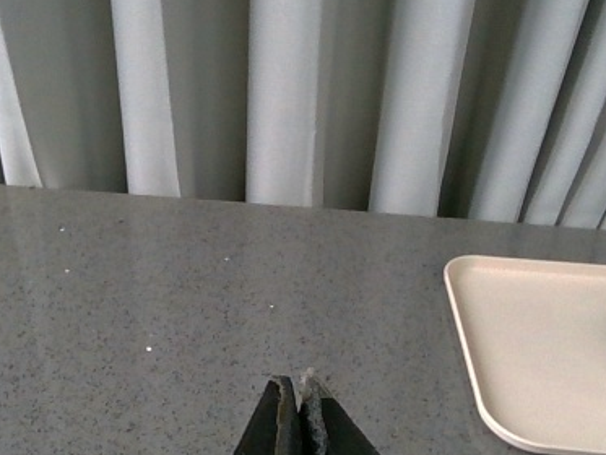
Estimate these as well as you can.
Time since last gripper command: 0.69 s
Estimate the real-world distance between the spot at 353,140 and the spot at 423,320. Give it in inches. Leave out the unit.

8.9

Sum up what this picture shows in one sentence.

A gripper's dark fingertips point over a speckled grey table holding a cream tray, with grey curtains behind it.

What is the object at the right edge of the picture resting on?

The cream tray is resting on the grey speckled surface.

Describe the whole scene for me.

A grey speckled tabletop fills most of the view, with a shallow cream tray partly visible at the right edge. Pale grey curtains hang in folds behind the table. The dark tips of a gripper poke up from the bottom of the frame.

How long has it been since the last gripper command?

It has been 0.69 s since the last gripper command.

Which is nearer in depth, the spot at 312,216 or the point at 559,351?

point at 559,351

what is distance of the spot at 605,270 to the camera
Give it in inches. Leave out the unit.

23.5

